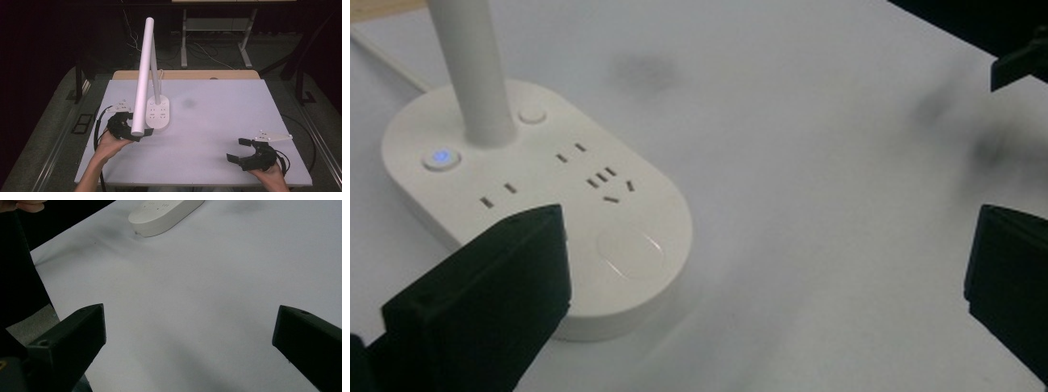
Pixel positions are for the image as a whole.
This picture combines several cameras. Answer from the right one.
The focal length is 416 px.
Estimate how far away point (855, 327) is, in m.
0.234
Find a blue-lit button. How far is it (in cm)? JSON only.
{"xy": [440, 159], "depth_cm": 20.4}
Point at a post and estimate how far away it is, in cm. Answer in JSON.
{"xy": [467, 48], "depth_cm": 17.5}
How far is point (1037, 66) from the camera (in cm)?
32.1
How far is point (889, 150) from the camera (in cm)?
34.9
